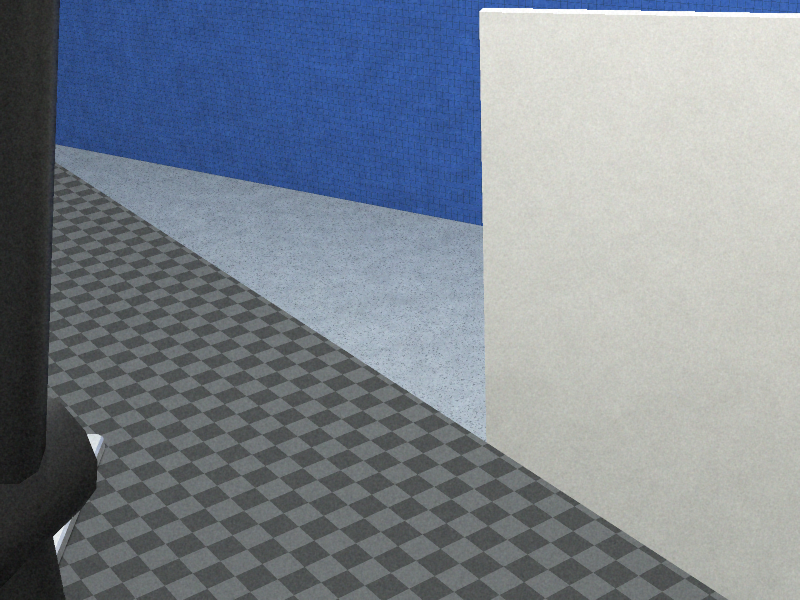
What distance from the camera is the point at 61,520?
0.619 m

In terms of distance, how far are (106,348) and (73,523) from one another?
289 mm

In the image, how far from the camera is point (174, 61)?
4038 mm

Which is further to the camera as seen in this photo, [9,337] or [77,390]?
[77,390]

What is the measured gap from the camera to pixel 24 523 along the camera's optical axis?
58.5 centimetres

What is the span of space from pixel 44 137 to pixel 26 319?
8.5cm

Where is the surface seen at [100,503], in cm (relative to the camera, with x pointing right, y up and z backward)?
(-22.6, -15.4, -93.3)

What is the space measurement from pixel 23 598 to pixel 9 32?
0.951ft

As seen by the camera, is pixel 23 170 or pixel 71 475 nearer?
pixel 23 170

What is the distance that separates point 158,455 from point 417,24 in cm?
265.6

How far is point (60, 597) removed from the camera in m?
0.640

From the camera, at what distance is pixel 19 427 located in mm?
569

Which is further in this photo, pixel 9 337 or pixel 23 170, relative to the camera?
pixel 9 337

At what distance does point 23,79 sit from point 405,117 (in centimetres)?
317.6

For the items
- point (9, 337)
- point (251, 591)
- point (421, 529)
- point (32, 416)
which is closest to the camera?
point (9, 337)

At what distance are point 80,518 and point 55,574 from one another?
0.951ft

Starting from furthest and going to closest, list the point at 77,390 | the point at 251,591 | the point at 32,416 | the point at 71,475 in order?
the point at 77,390
the point at 251,591
the point at 71,475
the point at 32,416

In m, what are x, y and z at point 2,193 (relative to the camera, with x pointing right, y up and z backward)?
(-0.162, 0.043, -0.503)

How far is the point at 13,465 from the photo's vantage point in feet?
1.896

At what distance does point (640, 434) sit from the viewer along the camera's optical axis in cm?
133.9

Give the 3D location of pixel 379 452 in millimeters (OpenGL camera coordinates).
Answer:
(-16, -121, -980)

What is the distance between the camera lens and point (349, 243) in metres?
3.549

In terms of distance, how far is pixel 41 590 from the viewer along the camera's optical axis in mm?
621
